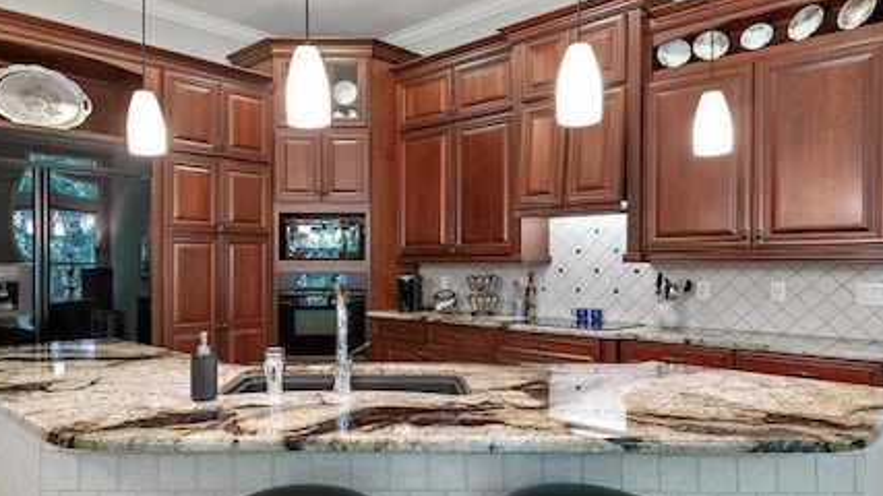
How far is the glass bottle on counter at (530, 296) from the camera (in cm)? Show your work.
Endpoints: (531, 270), (528, 321)
Physical size ≈ 34.0 cm
Size in the image = √((531 − 528)² + (321 − 270)²) = 51 px
Focal length ≈ 660 px
Depth = focal length × physical size / size in the image = 660 × 34.0 / 51 = 440.0 cm
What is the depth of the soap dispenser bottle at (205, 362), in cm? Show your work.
Endpoints: (204, 330), (204, 402)
Physical size ≈ 18.7 cm
Size in the image = 402 − 330 = 72 px
Depth = focal length × physical size / size in the image = 660 × 18.7 / 72 = 171.4 cm
